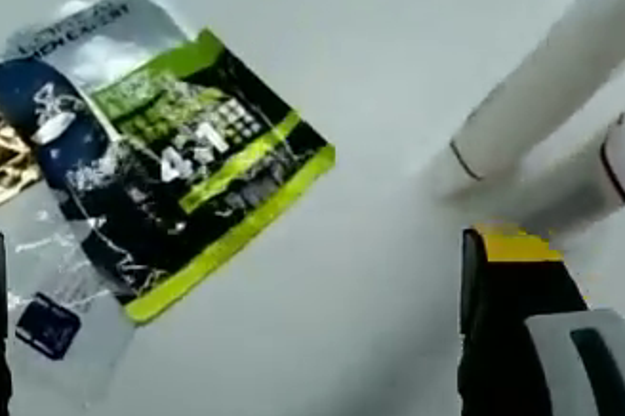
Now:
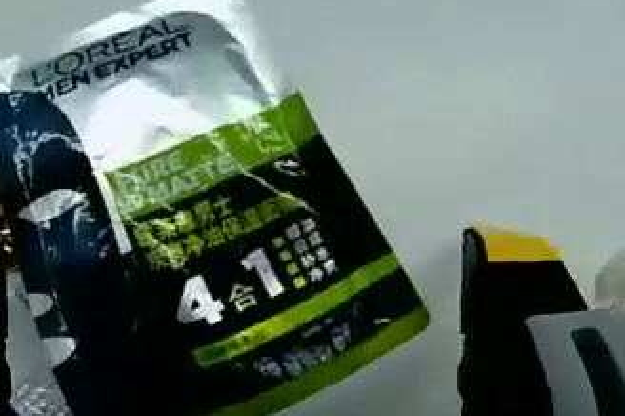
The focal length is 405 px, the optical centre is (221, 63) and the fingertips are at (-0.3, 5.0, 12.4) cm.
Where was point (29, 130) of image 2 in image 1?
[27, 84]
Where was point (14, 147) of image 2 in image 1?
[17, 97]
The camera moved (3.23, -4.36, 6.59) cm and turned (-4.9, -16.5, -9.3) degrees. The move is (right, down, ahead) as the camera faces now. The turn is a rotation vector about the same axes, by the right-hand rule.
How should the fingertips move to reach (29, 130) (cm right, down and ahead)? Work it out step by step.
Same point in image 1: (27, 84)
Lens distortion: significant, but it mostly cancels in the depth
Without the rotation = (27, 84) rotated by (4.9, 16.5, 9.3) degrees = (157, 29)
Parallax in x = 157 − 29 = 128 px
Pixels from centre = 157 − 221 = -64 px
Depth = (focal length × move right − pixels from centre × move ahead) ÷ parallax = (405 × 3.23 − (-64) × 6.59) ÷ 128 = (1308.15 − (-421.76)) ÷ 128 = 1729.91 ÷ 128 = 13.5 cm
Right of the camera ≈ -7.1 cm
Down from the camera ≈ 2.5 cm
From the fingertips = (right, down, depth) − fingertips = (-7.1, 2.5, 13.5) − (-0.3, 5.0, 12.4) = (-6.8, -2.5, 1.1) cm
Between the fingers? no
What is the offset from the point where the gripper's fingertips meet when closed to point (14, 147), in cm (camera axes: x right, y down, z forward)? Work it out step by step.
Same point in image 1: (17, 97)
Lens distortion: significant, but it mostly cancels in the depth
Without the rotation = (17, 97) rotated by (4.9, 16.5, 9.3) degrees = (148, 39)
Parallax in x = 148 − 14 = 134 px
Pixels from centre = 148 − 221 = -73 px
Depth = (focal length × move right − pixels from centre × move ahead) ÷ parallax = (405 × 3.23 − (-73) × 6.59) ÷ 134 = (1308.15 − (-481.07)) ÷ 134 = 1789.22 ÷ 134 = 13.4 cm
Right of the camera ≈ -7.7 cm
Down from the camera ≈ 3.1 cm
From the fingertips = (right, down, depth) − fingertips = (-7.7, 3.1, 13.4) − (-0.3, 5.0, 12.4) = (-7.4, -1.9, 1.0) cm
Between the fingers? no
